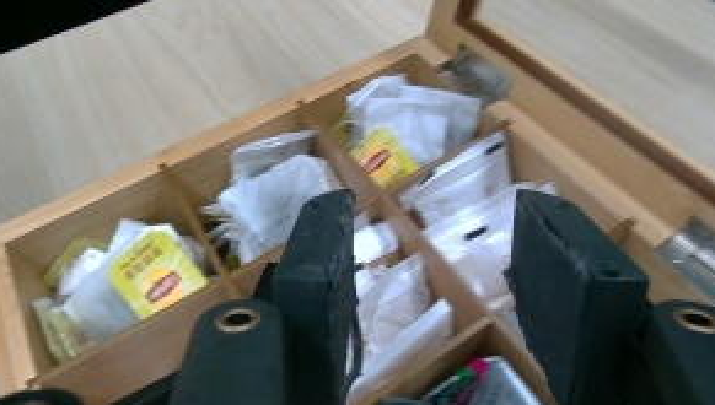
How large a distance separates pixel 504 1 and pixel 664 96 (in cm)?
15.3

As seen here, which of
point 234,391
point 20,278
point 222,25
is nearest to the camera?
point 234,391

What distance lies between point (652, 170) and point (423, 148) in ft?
0.32

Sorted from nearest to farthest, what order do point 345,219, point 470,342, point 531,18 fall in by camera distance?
point 345,219
point 470,342
point 531,18

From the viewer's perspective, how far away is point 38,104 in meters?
0.40

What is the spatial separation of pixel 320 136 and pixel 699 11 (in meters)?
0.35

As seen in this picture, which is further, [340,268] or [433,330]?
[433,330]

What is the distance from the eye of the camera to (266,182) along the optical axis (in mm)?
224

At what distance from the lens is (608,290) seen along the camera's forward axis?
2.66 inches

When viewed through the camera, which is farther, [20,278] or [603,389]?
[20,278]

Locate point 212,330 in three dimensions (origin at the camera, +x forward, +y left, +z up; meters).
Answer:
(0.066, 0.018, -0.016)

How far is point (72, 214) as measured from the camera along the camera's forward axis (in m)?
0.23

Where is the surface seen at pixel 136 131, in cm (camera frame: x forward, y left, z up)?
(36.9, 14.9, 4.8)

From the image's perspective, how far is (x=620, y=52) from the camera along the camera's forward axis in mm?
379

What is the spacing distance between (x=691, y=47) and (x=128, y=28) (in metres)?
0.44

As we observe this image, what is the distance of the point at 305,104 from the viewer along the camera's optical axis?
0.26m

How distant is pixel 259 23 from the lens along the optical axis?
1.442ft

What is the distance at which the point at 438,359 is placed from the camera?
0.563 ft

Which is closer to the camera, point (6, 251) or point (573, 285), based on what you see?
point (573, 285)

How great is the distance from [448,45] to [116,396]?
8.60 inches

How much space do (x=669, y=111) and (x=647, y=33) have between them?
8.9 centimetres

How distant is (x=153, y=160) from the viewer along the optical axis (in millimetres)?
243

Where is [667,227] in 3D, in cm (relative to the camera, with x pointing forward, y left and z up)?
(19.7, -11.9, -0.9)
